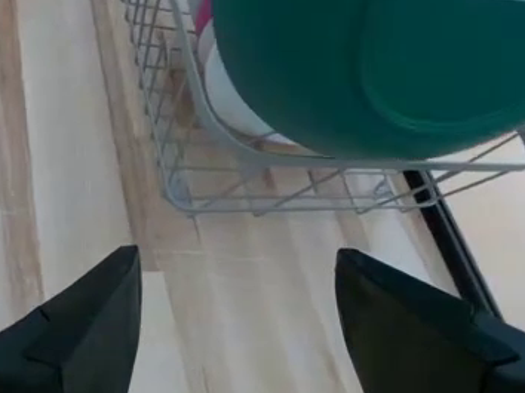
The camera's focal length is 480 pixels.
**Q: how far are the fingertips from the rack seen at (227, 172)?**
The rack seen at (227, 172) is 335 millimeters away.

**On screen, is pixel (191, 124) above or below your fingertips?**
In the image, pixel (191, 124) is above the fingertips.

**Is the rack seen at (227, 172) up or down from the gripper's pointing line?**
Shift down.

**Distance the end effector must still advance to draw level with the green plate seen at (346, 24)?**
Around 116 millimeters to go.

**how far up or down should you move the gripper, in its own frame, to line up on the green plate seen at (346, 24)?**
Shift 49 millimeters up to line up.

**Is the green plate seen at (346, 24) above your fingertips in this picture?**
Yes.

